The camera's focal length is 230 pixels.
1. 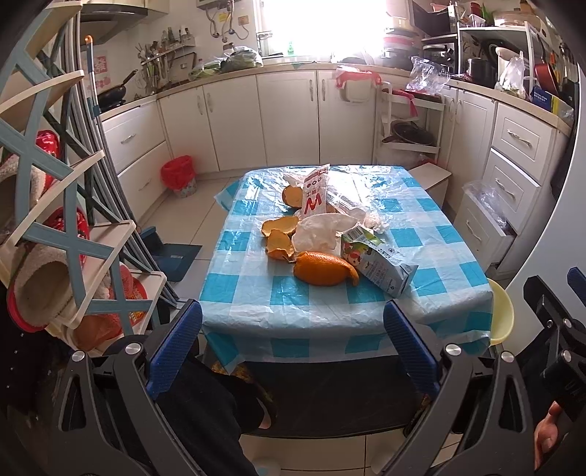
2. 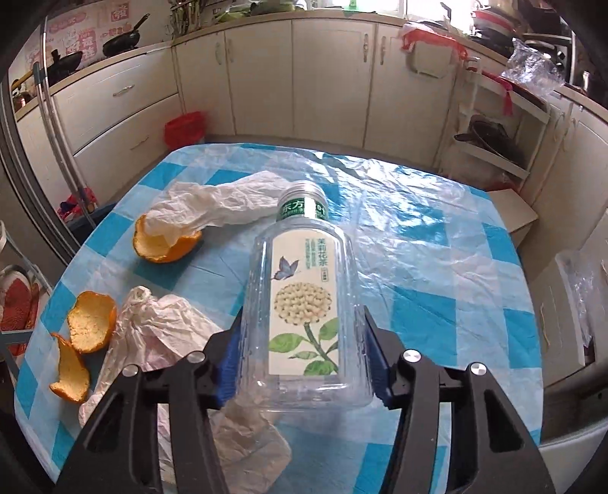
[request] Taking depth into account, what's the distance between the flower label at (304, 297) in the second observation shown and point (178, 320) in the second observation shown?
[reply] about 3.7 inches
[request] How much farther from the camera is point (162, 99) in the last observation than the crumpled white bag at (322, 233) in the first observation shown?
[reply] 22.7 inches
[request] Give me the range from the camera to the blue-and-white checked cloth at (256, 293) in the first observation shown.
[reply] about 12.8 inches
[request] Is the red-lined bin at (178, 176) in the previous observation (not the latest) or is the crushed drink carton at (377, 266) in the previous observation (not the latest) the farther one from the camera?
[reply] the red-lined bin
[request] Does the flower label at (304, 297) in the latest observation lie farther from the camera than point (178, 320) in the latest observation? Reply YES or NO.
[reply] NO
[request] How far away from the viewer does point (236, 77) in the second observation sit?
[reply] about 36.2 inches
